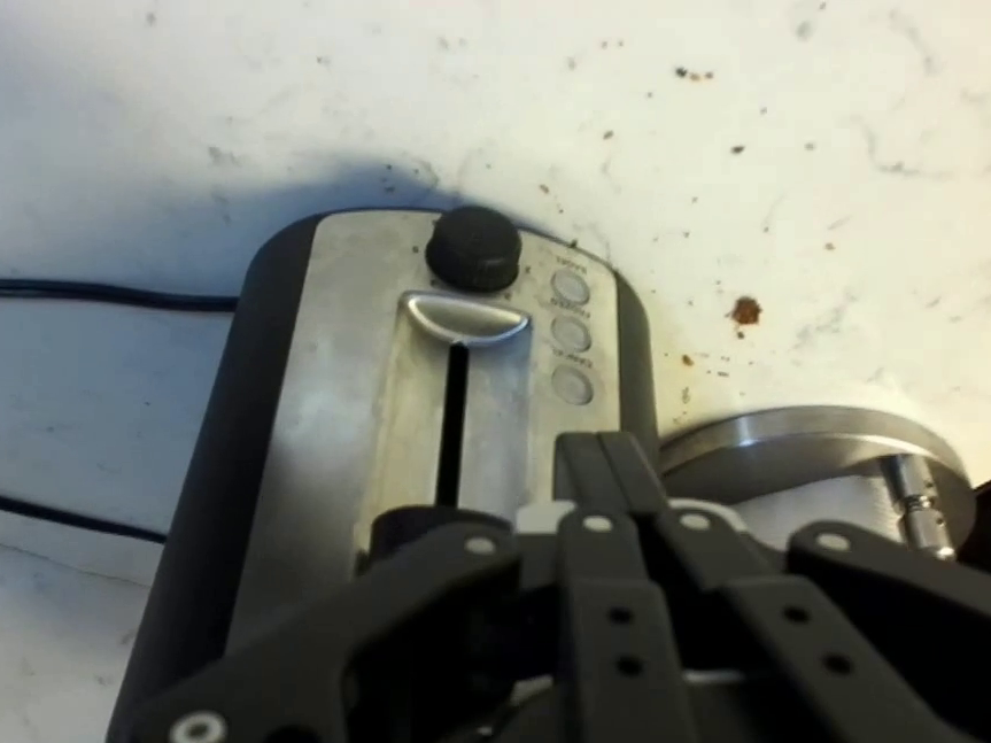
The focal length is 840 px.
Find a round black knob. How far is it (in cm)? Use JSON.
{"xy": [473, 249], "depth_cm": 23.8}
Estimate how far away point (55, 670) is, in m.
0.463
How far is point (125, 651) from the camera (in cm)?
48.5
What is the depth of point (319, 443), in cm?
20.4
